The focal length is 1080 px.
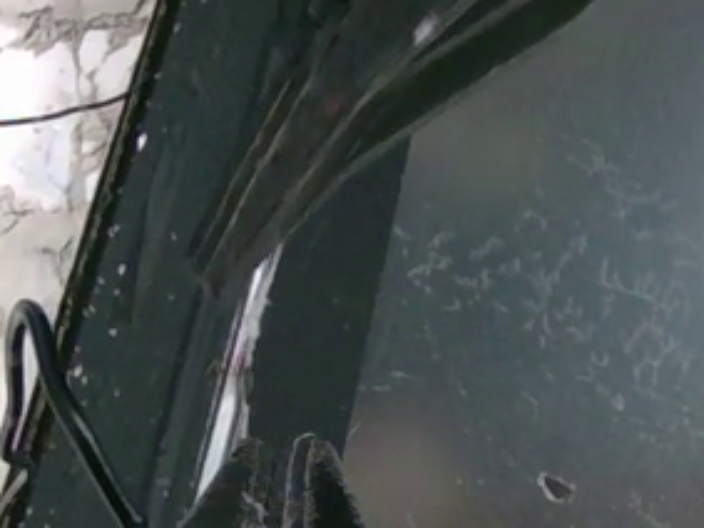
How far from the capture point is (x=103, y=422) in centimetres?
37.2

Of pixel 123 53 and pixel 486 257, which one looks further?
pixel 486 257

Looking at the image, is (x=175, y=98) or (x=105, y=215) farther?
(x=175, y=98)

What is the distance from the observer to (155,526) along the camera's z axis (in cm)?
37.9

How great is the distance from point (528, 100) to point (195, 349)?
0.230 meters

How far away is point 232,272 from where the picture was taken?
155mm

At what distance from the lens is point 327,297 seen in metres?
0.441

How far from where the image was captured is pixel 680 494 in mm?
587

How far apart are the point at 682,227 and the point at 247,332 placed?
308mm

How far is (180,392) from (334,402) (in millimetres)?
72

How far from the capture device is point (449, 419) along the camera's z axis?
47.7cm

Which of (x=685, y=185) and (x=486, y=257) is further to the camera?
(x=685, y=185)

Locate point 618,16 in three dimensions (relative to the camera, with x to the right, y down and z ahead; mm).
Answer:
(144, -134, 594)

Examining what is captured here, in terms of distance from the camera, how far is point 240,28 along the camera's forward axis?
16.94 inches

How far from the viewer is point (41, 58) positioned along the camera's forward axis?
0.374m

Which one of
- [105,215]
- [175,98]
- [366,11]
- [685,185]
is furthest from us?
[685,185]

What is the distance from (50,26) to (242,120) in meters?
0.083

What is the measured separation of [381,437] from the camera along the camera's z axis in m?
0.451

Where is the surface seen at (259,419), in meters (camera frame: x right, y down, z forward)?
(-0.035, 0.060, 0.412)

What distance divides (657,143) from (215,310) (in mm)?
312

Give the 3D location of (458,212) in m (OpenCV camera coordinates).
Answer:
(0.049, -0.023, 0.497)

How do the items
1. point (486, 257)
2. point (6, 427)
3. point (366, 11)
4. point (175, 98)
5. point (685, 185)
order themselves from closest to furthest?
point (366, 11), point (6, 427), point (175, 98), point (486, 257), point (685, 185)
